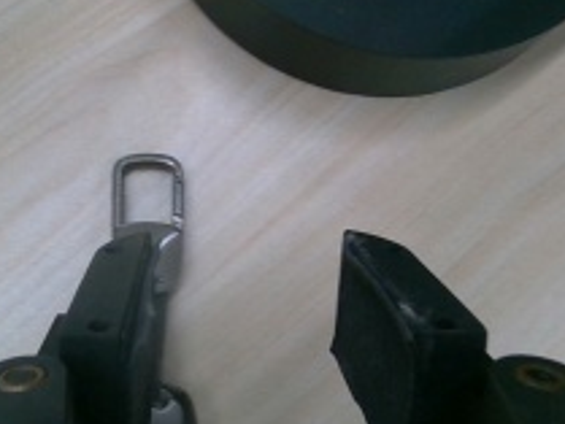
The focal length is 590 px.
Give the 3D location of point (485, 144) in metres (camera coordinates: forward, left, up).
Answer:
(0.199, -0.063, 0.021)

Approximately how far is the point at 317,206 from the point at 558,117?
85mm

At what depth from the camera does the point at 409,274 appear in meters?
0.09

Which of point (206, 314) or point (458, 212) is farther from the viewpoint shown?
point (458, 212)

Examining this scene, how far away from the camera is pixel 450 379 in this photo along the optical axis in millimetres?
77

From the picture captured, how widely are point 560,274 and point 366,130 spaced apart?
0.07 m

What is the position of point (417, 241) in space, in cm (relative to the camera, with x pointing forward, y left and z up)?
(18.9, -4.1, -0.9)

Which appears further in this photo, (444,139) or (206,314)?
(444,139)

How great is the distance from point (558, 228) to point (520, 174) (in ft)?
0.07

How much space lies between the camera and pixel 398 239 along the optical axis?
0.19m

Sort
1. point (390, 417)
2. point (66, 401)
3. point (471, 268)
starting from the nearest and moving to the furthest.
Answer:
1. point (66, 401)
2. point (390, 417)
3. point (471, 268)

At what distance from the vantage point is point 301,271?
181 millimetres

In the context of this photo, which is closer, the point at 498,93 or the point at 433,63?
the point at 433,63

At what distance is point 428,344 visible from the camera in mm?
76

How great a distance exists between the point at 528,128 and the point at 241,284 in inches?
4.15

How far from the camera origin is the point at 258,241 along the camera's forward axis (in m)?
0.18

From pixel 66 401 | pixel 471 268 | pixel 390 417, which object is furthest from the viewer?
pixel 471 268

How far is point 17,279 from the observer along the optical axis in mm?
164

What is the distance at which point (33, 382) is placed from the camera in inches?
2.59

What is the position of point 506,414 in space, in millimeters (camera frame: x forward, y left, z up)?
(69, -25, -23)

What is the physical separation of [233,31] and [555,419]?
0.482ft

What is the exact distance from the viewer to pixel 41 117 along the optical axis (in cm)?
17.4

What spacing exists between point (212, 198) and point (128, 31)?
0.197ft
